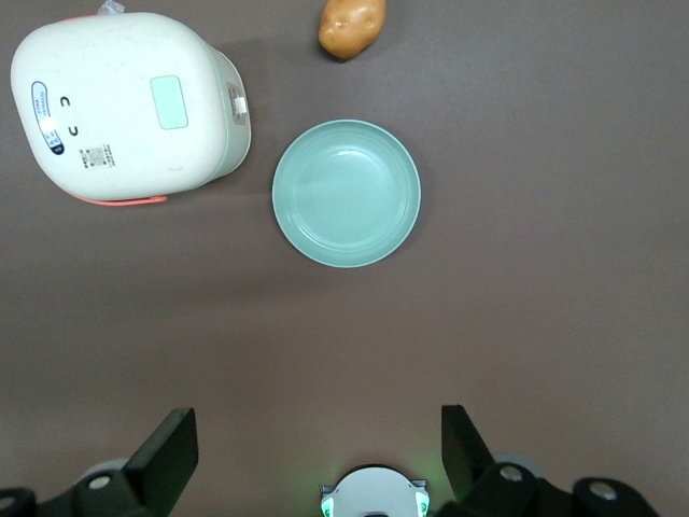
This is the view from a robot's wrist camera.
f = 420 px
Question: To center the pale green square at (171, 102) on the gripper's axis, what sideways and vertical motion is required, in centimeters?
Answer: 15.1 centimeters to the left; 16.5 centimeters up.

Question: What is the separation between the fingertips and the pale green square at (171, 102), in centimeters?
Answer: Approx. 32.6 centimeters.

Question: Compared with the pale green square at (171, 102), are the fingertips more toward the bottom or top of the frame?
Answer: Bottom.

